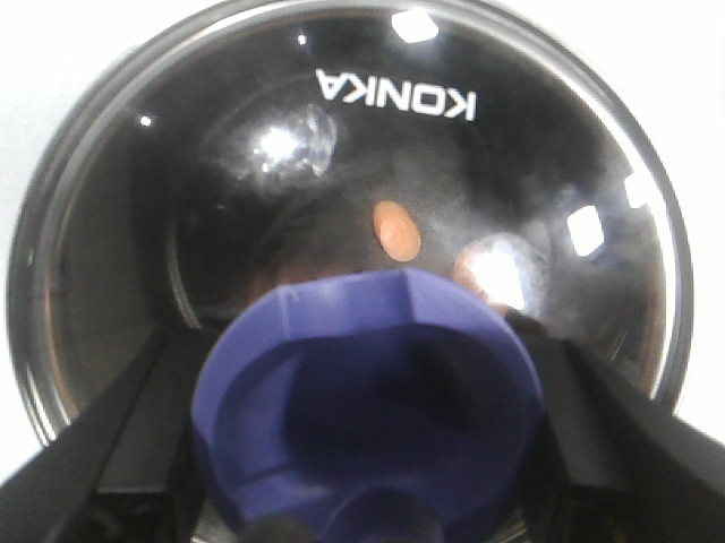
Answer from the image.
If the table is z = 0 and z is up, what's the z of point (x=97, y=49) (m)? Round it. 0.00 m
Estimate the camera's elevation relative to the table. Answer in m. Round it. 0.24 m
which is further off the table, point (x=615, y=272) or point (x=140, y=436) Point (x=140, y=436)
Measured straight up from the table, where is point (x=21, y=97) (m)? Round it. 0.00 m
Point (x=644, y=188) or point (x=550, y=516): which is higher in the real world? Point (x=550, y=516)
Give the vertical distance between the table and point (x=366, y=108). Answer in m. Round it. 0.08 m
